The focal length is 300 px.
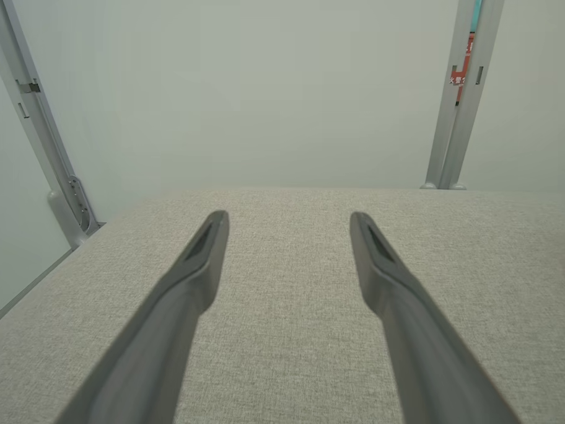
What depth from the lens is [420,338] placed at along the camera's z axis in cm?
6.5

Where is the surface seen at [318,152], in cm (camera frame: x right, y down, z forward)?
(8.8, -14.4, 73.4)

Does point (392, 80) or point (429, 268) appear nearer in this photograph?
point (429, 268)

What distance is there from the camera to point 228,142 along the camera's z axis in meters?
0.751

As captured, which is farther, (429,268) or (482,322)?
(429,268)

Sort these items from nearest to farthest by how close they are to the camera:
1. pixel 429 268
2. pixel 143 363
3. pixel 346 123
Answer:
pixel 143 363 → pixel 429 268 → pixel 346 123

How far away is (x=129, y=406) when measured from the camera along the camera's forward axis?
5.2 cm

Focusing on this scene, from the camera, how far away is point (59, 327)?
25.7 centimetres

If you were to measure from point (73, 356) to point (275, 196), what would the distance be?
0.288 m

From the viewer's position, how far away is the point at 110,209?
2.979 feet

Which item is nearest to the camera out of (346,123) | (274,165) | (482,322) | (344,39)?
(482,322)

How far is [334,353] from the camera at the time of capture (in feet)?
0.713

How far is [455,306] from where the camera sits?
9.59 inches

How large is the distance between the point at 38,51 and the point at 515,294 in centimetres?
100.1

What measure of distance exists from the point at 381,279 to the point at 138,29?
2.545 ft

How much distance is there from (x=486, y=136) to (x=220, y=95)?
60.5 cm

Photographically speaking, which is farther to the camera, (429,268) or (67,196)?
(67,196)

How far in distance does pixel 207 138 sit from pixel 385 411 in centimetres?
69.1

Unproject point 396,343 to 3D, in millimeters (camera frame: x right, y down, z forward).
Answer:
(27, 32, 73)

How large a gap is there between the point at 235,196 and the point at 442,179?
541 millimetres

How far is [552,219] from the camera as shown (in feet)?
1.132

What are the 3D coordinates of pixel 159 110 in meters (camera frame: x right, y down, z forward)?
(-0.300, -0.249, 0.730)

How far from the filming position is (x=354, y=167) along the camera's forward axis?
74.2 centimetres
